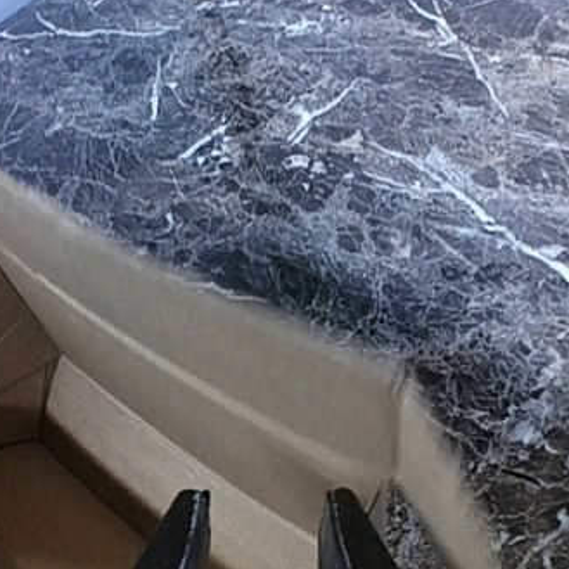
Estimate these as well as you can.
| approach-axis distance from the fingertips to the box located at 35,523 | 65mm |
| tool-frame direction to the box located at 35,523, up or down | down |
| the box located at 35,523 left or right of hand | left |
